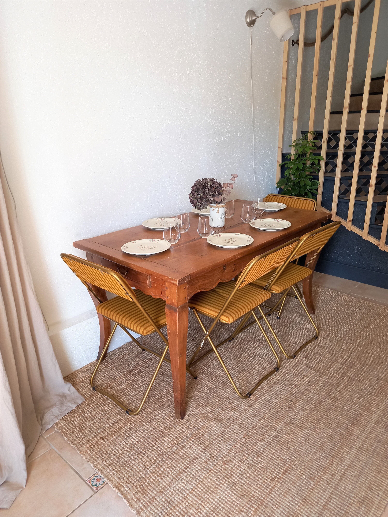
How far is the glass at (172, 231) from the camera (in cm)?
198.8
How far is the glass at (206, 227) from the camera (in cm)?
207.3
